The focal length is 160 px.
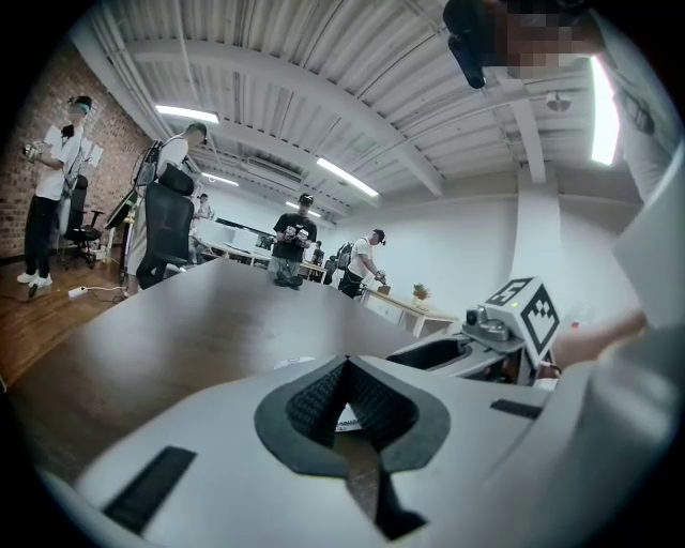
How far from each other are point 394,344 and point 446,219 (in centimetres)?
270.8

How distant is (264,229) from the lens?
200.15 inches

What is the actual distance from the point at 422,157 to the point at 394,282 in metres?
2.217

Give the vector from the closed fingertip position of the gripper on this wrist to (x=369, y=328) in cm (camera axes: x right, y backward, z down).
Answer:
(7.5, -40.9, 12.0)

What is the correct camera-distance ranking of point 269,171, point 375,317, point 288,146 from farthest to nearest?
point 269,171 > point 288,146 > point 375,317

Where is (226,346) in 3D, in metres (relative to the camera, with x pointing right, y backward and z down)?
(-0.176, -0.198, 0.105)

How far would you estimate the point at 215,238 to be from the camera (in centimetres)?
174.3

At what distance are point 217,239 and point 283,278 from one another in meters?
1.776

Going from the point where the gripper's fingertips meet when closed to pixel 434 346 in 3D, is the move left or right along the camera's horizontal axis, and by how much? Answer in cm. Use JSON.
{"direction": "right", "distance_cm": 11.0}

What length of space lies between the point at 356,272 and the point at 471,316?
196.5cm

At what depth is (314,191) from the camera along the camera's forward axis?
14.644 feet

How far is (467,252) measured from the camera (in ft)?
6.651

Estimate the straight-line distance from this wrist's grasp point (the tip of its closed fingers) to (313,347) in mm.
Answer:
214

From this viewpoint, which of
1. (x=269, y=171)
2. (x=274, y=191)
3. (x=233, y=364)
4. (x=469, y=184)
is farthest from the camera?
(x=274, y=191)

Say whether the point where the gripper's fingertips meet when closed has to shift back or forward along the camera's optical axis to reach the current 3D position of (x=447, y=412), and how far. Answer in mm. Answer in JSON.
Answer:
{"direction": "back", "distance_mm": 60}

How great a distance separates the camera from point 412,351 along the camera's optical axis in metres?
0.188

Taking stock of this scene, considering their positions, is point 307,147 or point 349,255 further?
point 307,147

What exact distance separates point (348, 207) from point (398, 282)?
3.213 metres

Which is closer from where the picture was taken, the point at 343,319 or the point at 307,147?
the point at 343,319

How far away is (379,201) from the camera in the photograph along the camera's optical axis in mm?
3803

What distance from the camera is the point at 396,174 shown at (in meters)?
2.773

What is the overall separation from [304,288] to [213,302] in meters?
0.517

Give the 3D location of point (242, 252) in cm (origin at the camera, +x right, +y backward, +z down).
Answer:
(-118.5, -168.3, -27.7)

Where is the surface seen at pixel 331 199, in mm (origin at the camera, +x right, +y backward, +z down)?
(-417, -4736, -2377)

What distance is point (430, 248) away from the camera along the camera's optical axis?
254.1cm

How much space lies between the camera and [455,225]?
221.3 centimetres

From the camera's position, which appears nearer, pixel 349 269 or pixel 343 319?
pixel 343 319
